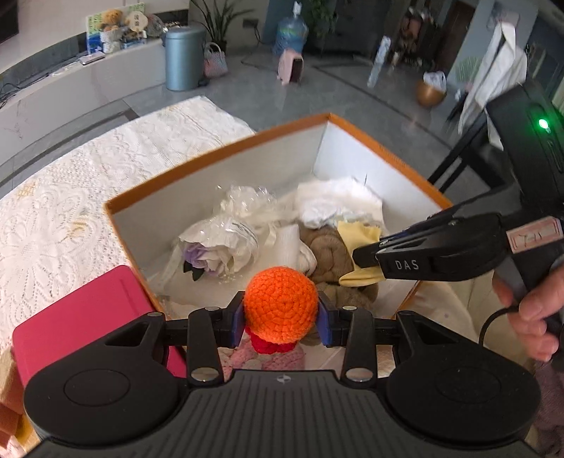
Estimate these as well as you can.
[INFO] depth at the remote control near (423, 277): Not in frame
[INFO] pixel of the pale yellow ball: Pale yellow ball not visible
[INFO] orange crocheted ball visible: Yes
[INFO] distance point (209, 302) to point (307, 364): 10 cm
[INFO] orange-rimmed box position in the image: (381, 150)
